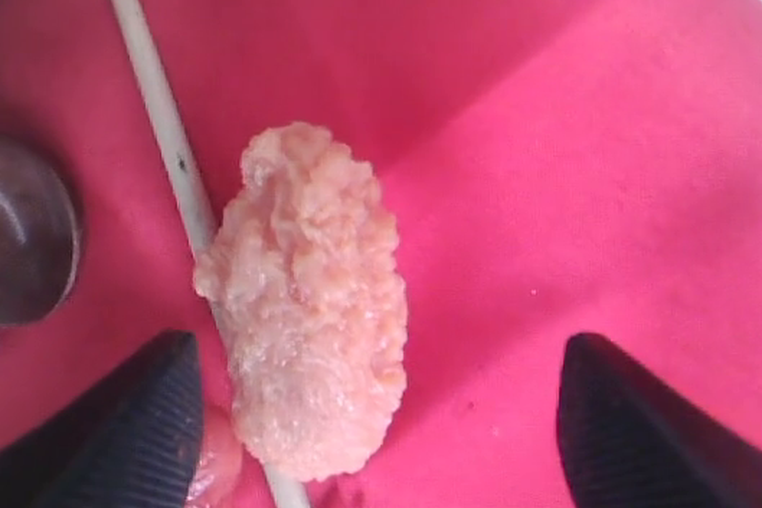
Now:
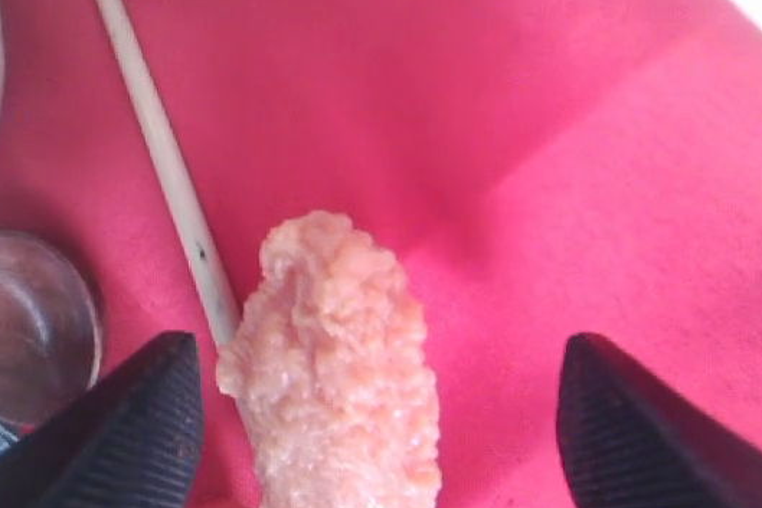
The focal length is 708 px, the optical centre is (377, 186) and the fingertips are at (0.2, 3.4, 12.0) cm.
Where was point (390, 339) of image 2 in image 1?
[364, 246]
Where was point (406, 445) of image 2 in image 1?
[375, 346]
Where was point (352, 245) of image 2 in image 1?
[331, 155]
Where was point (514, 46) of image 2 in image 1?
out of view
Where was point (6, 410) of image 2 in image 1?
out of view
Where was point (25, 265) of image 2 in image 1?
[4, 171]
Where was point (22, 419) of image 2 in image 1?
out of view
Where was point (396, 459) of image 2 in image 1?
[365, 358]
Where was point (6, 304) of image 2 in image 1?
out of view
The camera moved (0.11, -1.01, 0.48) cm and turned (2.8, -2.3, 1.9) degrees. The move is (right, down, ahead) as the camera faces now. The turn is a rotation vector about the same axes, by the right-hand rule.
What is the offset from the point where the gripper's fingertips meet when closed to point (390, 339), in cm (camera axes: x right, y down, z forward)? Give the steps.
Match in image 1: (364, 246)
Lens distortion: small
Without the rotation = (364, 246) rotated by (-2.8, 2.3, -1.9) degrees = (395, 281)
Parallax in y = 281 − 339 = -58 px
Pixels from centre = 281 − 186 = 95 px
Depth = (focal length × move down − pixels from centre × move ahead) ÷ parallax = (708 × (-1.01) − 95 × 0.48) ÷ (-58) = (-715.08 − 45.6) ÷ (-58) = -760.68 ÷ (-58) = 13.1 cm
Right of the camera = (x − centre x) × depth ÷ focal length = (390 − 377) × 13.1 ÷ 708 = 0.2 cm
Down from the camera = (y − centre y) × depth ÷ focal length = (339 − 186) × 13.1 ÷ 708 = 2.8 cm
Offset = (right, down, depth) − fingertips = (0.2, 2.8, 13.1) − (0.2, 3.4, 12.0) = (0.0, -0.6, 1.1) cm
Between the fingers? maybe
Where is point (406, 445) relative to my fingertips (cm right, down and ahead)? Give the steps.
Match in image 1: (375, 346)
Lens distortion: small
Without the rotation = (375, 346) rotated by (-2.8, 2.3, -1.9) degrees = (410, 382)
Parallax in y = 382 − 445 = -63 px
Pixels from centre = 382 − 186 = 196 px
Depth = (focal length × move down − pixels from centre × move ahead) ÷ parallax = (708 × (-1.01) − 196 × 0.48) ÷ (-63) = (-715.08 − 94.08) ÷ (-63) = -809.16 ÷ (-63) = 12.8 cm
Right of the camera = (x − centre x) × depth ÷ focal length = (406 − 377) × 12.8 ÷ 708 = 0.5 cm
Down from the camera = (y − centre y) × depth ÷ focal length = (445 − 186) × 12.8 ÷ 708 = 4.7 cm
Offset = (right, down, depth) − fingertips = (0.5, 4.7, 12.8) − (0.2, 3.4, 12.0) = (0.3, 1.3, 0.8) cm
Between the fingers? maybe
